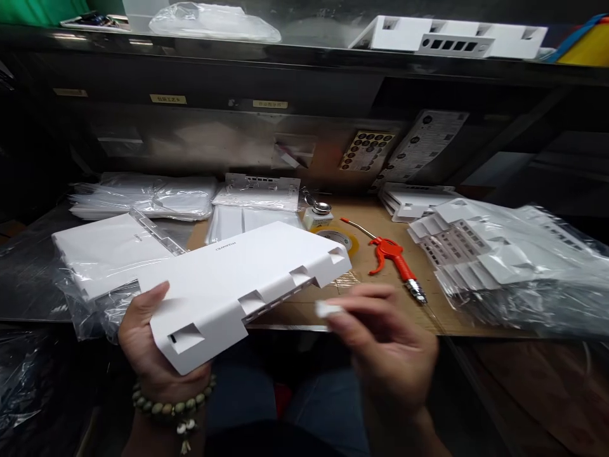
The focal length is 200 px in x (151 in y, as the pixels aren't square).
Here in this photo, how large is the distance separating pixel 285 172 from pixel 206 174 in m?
0.25

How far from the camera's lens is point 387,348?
16.7cm

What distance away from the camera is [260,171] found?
63.3cm

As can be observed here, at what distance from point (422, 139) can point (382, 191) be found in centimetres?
20.5

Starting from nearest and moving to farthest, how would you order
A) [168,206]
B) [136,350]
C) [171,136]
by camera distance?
1. [136,350]
2. [168,206]
3. [171,136]

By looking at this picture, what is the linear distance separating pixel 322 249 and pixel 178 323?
0.586ft

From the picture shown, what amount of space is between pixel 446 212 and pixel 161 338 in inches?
21.10

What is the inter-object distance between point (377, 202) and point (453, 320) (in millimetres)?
437

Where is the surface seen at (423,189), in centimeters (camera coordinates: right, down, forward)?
(36.6, -16.1, 70.1)

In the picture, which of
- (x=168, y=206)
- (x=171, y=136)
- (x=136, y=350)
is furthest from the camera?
(x=171, y=136)

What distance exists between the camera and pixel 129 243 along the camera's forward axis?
32.5 cm

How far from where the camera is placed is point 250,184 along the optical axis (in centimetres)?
57.2

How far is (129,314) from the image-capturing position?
5.57 inches

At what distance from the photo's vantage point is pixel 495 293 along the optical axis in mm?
356

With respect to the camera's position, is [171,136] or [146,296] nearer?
[146,296]

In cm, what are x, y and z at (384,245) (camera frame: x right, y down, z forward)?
(18.2, 5.2, 50.3)

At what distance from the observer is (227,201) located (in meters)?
0.50

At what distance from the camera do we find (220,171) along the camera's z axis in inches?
22.94

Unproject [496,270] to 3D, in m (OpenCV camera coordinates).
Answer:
(0.288, 0.086, 0.359)

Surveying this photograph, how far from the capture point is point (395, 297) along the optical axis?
18.6 centimetres

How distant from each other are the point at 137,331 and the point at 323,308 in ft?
0.50

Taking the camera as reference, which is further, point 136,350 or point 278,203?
point 278,203

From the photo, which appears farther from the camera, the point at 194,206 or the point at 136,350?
the point at 194,206
